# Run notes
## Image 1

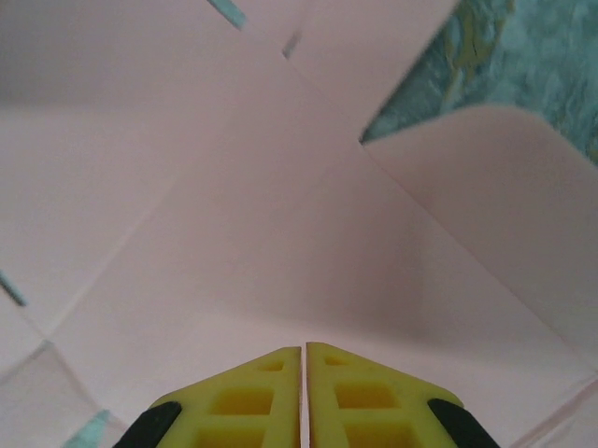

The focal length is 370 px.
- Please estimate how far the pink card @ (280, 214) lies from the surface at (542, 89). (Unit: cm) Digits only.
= 8.9
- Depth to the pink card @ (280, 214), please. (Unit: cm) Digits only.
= 12.7
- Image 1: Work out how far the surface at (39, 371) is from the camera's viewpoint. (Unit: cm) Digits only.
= 15.8
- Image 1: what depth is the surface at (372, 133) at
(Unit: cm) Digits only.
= 11.8
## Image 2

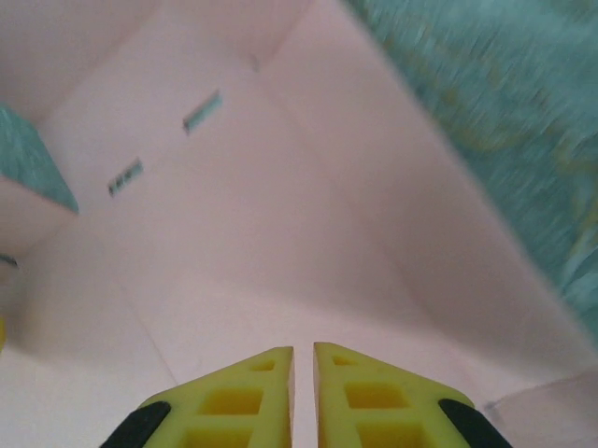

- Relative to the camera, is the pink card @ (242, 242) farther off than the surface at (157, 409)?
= Yes.
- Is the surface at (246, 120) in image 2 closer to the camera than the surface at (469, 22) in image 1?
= No.
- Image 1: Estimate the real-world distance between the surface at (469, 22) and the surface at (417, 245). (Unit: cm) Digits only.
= 7.0
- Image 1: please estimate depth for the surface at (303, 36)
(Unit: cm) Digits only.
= 12.0
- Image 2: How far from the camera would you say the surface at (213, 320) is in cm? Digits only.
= 14.8
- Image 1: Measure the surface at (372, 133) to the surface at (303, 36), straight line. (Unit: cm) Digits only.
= 3.9
